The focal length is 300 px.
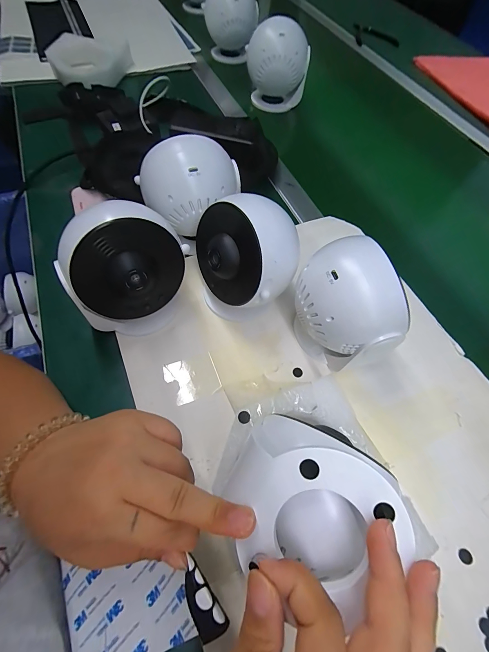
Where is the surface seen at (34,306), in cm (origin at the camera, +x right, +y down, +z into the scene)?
(-53.7, -5.1, 76.5)

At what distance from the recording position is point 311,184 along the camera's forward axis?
846mm

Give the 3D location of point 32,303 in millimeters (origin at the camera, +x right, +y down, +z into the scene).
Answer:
(-539, -59, 759)

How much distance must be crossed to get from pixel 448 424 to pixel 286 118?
2.033 feet

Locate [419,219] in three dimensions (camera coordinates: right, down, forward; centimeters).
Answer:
(58.6, -35.9, 99.9)

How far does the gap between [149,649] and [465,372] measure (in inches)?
14.13

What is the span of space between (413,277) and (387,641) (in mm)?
1193

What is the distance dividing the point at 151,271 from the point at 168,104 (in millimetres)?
375

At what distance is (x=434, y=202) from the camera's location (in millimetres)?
949

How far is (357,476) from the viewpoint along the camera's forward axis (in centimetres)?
15.2

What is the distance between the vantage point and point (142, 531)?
151 millimetres

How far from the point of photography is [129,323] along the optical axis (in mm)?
328

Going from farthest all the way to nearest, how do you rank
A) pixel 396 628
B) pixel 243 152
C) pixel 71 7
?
pixel 71 7, pixel 243 152, pixel 396 628

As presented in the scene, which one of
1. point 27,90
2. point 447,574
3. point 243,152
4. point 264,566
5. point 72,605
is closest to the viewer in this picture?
point 264,566

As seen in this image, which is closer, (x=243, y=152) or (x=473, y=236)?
(x=243, y=152)

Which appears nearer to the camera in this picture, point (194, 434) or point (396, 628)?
point (396, 628)

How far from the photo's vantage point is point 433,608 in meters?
0.14

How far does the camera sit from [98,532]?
0.485 feet

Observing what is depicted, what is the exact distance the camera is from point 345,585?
0.15 meters

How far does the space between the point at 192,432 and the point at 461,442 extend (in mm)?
260

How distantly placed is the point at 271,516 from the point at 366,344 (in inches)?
5.99

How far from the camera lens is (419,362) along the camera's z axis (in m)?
0.32

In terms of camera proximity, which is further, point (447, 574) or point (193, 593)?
point (447, 574)
